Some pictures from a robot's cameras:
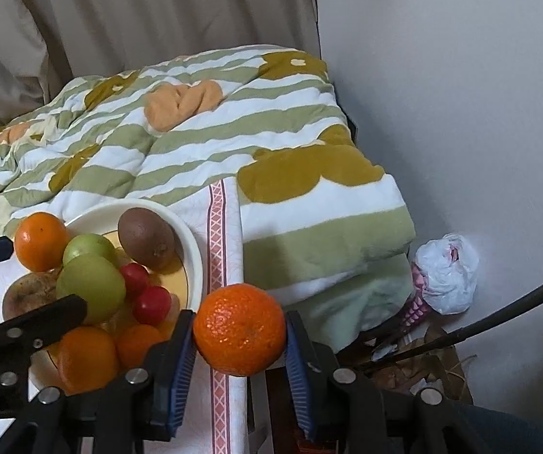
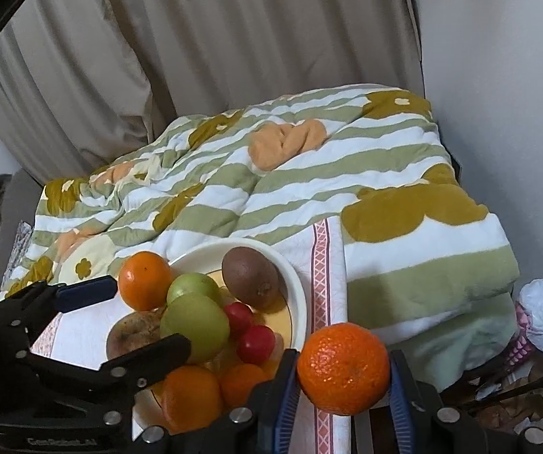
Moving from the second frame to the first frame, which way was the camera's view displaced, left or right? right
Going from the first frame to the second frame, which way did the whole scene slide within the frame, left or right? right
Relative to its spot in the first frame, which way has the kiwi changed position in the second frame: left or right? right
